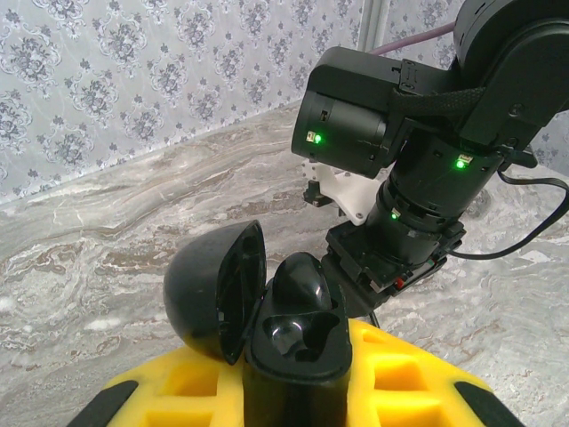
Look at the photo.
the spot at pixel x=282, y=188 distance to camera: 51.8 cm
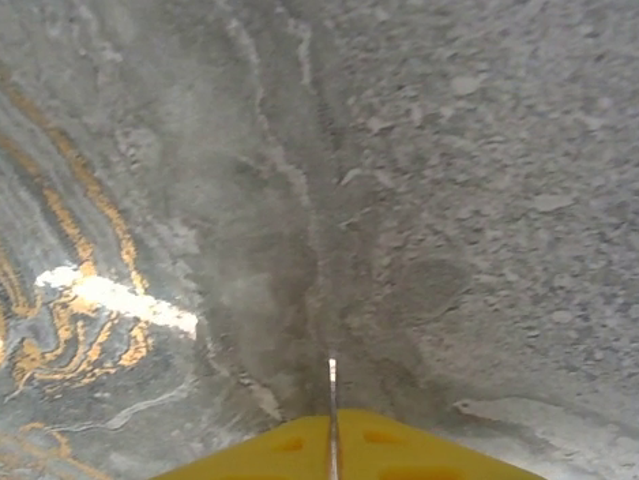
the spot at pixel x=638, y=382 distance to camera: 9.3 cm
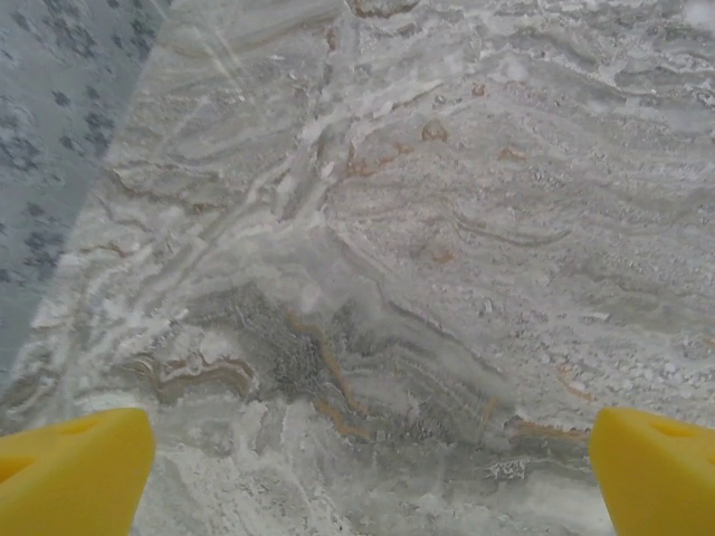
the spot at pixel x=523, y=390 distance to camera: 16.9 cm
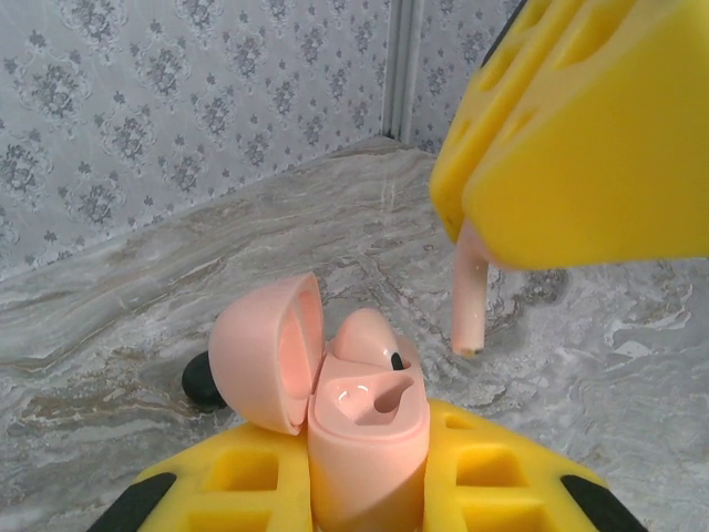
the spot at pixel x=388, y=74 distance to camera: 79.3 cm
